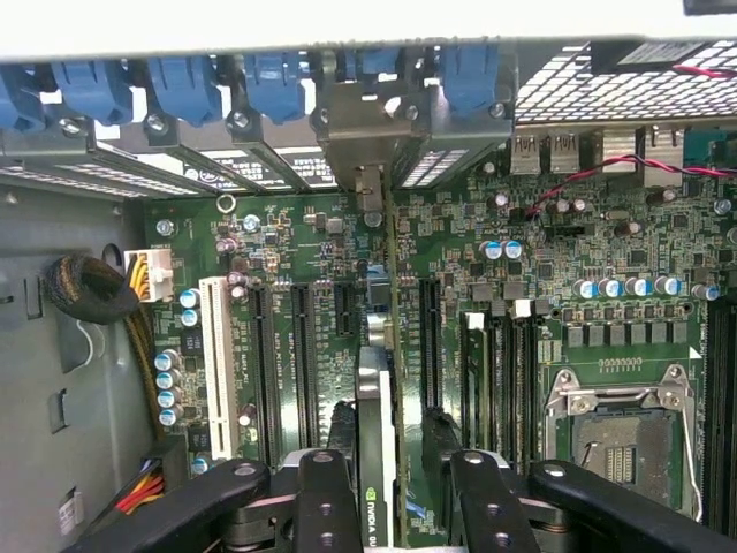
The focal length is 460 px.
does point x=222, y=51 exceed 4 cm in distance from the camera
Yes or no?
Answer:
Yes
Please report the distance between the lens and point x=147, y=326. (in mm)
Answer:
219 mm
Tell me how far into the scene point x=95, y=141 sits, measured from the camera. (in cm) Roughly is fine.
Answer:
11 cm
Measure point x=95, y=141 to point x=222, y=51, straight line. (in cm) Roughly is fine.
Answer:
6 cm
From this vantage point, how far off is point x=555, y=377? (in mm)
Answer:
225 mm
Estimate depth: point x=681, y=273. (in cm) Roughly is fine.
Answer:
22 cm
